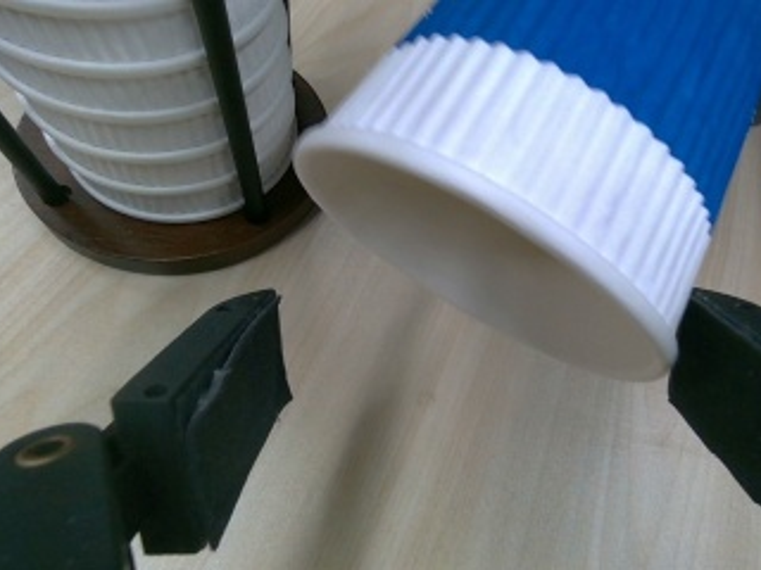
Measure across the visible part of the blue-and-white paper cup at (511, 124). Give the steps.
True span ≈ 5.7 cm
Edge pixels: (370, 76), (721, 195)
Span in the image = √((721 − 370)² + (195 − 76)²) = 371 px
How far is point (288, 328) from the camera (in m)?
0.172
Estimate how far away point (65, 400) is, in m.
0.149
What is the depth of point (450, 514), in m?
0.153
